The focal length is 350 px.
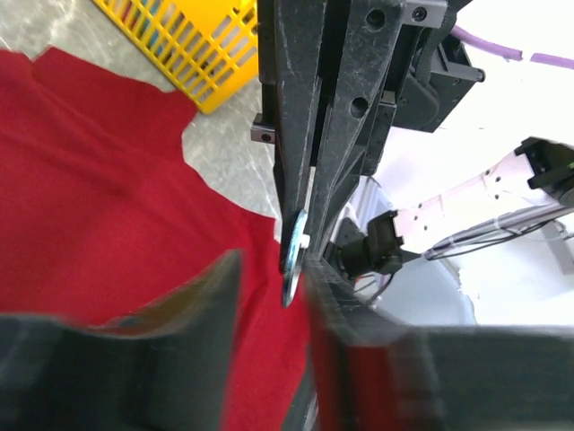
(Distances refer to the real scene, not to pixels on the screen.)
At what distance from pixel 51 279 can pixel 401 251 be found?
45.2 cm

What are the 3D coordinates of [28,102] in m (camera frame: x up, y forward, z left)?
(0.121, 0.364, 0.270)

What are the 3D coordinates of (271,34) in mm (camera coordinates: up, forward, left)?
(84, 159, 7)

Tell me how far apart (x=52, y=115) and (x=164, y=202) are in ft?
0.49

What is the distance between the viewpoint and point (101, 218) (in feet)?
1.27

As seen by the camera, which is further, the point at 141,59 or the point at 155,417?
the point at 141,59

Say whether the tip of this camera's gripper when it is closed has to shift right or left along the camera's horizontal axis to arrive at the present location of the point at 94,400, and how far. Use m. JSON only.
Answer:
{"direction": "left", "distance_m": 0.020}

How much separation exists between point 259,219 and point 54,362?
49.3 cm

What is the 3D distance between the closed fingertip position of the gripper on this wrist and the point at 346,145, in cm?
6.0

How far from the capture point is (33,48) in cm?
41.0

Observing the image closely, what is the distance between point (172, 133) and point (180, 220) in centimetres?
13.0

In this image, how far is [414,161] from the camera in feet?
2.62

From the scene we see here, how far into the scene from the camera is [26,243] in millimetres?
330

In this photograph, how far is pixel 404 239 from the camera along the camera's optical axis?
20.75 inches

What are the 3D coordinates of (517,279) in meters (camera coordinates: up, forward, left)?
(-0.166, 0.931, -0.623)

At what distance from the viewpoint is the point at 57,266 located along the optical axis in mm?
341

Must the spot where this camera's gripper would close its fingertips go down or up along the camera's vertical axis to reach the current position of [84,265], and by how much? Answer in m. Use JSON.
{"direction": "down", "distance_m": 0.031}

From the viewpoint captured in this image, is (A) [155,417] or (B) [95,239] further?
(B) [95,239]

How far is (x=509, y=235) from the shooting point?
0.76 metres

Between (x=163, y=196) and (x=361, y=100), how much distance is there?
13.72 inches

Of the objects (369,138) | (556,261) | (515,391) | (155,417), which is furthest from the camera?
(556,261)

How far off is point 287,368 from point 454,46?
0.41 metres

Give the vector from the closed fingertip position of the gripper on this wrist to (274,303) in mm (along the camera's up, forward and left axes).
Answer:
(-105, 352, 10)

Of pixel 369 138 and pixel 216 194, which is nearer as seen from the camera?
pixel 369 138

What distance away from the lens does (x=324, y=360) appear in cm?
8.4

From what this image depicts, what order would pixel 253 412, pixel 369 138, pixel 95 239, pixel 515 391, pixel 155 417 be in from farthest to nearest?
1. pixel 253 412
2. pixel 95 239
3. pixel 369 138
4. pixel 155 417
5. pixel 515 391

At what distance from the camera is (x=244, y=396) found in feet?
1.38
